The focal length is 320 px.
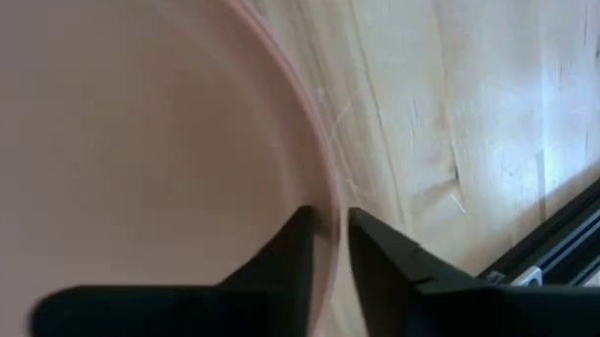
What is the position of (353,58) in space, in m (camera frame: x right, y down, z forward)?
(0.026, -0.053, 0.152)

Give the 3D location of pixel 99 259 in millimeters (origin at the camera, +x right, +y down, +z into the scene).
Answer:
(-79, 36, 124)

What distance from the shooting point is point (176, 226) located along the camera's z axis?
0.133 meters

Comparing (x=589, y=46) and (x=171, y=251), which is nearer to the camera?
(x=171, y=251)

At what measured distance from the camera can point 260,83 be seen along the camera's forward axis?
131 millimetres

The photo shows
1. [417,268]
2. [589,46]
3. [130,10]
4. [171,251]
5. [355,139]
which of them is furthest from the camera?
[589,46]

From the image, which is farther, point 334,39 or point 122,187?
point 334,39

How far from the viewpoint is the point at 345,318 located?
19.0 centimetres

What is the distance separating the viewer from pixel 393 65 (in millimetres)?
163

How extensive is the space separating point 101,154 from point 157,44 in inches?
1.78

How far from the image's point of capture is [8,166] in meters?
0.106

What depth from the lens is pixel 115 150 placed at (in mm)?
118

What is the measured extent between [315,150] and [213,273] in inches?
2.85

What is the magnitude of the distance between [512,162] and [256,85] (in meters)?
0.199

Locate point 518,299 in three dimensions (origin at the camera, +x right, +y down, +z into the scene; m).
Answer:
(0.025, 0.015, 0.035)

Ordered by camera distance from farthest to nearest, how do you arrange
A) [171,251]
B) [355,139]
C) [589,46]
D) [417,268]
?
[589,46] > [355,139] > [171,251] > [417,268]

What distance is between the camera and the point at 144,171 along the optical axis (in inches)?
4.86

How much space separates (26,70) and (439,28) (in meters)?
0.183

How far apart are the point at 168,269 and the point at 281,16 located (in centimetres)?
11.9

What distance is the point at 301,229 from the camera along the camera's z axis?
84 millimetres

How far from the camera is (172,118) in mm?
122

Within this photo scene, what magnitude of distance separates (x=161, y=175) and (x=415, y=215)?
147 mm

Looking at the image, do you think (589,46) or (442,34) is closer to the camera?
(442,34)
